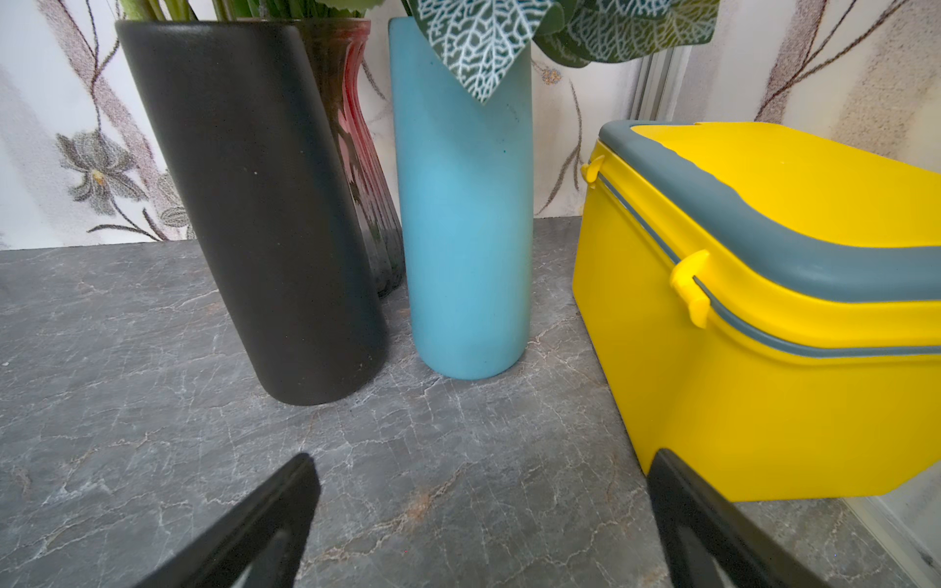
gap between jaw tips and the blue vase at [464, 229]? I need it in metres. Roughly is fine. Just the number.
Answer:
0.13
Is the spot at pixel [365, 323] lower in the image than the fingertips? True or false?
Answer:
false
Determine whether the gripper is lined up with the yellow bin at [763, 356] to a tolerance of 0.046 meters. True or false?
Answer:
false
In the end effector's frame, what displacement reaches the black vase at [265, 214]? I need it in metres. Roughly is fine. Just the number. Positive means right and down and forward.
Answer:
(-0.11, -0.04, 0.11)
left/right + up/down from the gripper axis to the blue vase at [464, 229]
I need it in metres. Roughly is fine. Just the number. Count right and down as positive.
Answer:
(-0.01, -0.03)
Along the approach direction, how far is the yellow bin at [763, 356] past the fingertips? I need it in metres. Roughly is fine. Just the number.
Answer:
0.04
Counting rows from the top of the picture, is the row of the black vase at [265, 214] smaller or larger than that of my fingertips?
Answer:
smaller
